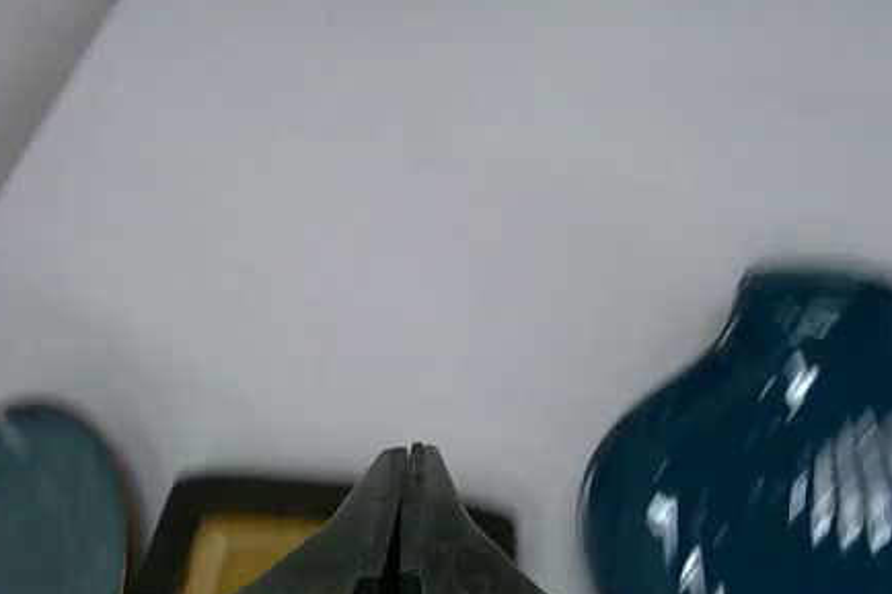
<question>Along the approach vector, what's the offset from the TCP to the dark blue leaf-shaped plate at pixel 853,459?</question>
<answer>about 2.9 in</answer>
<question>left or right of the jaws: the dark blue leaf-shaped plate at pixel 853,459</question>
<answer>right</answer>
